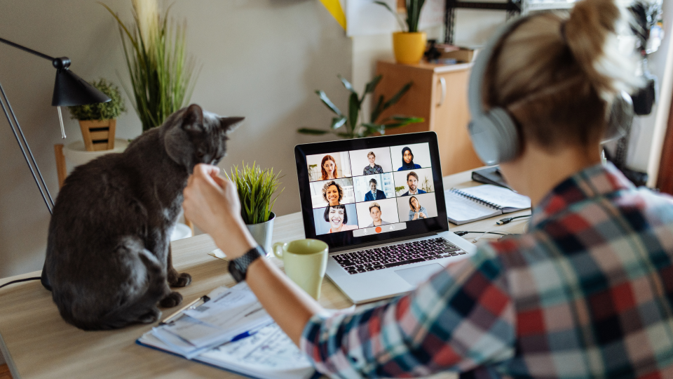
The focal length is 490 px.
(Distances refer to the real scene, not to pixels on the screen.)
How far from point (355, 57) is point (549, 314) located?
9.09 ft

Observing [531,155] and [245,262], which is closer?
[531,155]

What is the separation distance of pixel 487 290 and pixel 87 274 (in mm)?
735

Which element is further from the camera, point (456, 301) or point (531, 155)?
point (531, 155)

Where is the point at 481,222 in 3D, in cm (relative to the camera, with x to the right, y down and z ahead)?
(43, 10, 144)

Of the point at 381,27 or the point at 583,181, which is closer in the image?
the point at 583,181

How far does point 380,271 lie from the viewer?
44.8 inches

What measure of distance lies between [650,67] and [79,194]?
3645 mm

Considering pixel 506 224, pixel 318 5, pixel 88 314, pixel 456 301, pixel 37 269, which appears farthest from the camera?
pixel 318 5

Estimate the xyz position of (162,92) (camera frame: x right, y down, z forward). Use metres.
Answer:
(-0.75, -0.42, 2.12)

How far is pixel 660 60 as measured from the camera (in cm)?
335

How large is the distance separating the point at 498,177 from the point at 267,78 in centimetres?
157

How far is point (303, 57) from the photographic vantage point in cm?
292

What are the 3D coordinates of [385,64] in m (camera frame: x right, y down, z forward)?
(0.31, -0.80, 3.16)

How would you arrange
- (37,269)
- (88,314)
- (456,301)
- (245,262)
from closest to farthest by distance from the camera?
(456,301)
(245,262)
(88,314)
(37,269)

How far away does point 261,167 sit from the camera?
2.96 meters

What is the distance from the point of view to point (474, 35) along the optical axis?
3.54m

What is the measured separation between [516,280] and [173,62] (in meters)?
2.05

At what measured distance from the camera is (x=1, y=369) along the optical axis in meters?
2.04

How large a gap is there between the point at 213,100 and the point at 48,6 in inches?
33.6

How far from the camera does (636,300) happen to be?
563mm

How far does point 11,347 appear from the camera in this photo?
887 millimetres

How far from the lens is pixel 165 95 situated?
2.15 metres
